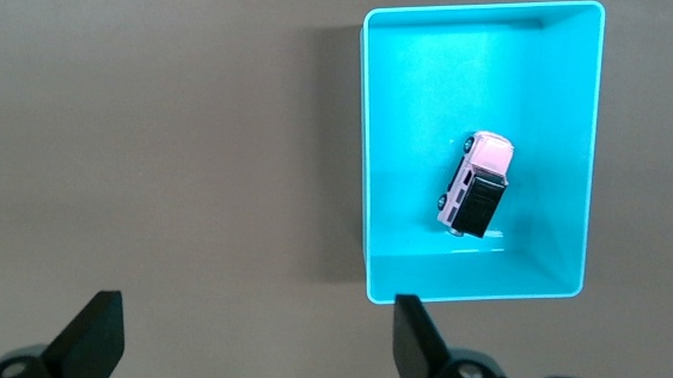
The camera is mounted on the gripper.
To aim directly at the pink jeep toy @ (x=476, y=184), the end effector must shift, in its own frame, down.
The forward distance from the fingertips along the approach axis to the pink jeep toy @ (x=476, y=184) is 37.3 centimeters.
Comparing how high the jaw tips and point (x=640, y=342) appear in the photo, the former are higher.
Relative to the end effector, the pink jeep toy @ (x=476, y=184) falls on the right.
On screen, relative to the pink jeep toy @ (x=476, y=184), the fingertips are lower.
